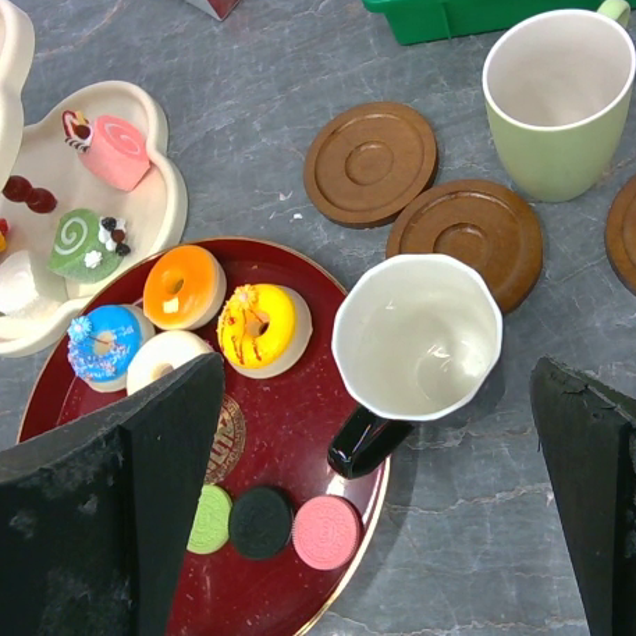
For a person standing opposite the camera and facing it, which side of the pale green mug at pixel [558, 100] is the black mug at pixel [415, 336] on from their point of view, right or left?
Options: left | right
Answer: right
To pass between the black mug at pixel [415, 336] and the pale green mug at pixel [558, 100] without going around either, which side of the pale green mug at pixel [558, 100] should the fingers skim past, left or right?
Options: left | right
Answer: left
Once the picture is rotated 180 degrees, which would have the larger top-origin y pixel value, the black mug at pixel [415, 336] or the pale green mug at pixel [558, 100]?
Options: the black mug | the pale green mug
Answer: the pale green mug
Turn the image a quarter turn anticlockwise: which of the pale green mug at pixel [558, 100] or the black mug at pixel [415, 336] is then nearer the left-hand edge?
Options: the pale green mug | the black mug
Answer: the pale green mug
